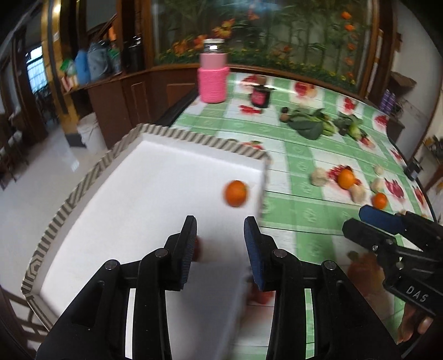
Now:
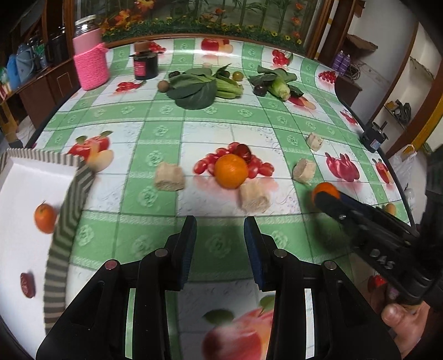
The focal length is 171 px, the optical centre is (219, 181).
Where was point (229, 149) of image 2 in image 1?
[339, 168]
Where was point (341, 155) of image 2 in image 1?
[393, 180]
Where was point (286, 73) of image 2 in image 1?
[357, 118]
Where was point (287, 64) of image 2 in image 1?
[354, 109]
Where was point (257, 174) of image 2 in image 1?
[355, 184]
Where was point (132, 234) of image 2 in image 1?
[303, 207]
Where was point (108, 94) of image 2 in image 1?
[236, 112]
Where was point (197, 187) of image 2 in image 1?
[330, 186]
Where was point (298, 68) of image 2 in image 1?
[361, 113]
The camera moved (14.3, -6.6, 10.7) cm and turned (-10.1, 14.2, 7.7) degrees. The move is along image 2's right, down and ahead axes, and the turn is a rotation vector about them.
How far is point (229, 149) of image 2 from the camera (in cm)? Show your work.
Match in image 1: (339, 168)
Lens distortion: too large to triangulate
Estimated depth ≈ 21.0 cm
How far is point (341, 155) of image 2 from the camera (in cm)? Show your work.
Match in image 1: (393, 180)
Lens distortion: too large to triangulate
Estimated depth ≈ 25.4 cm
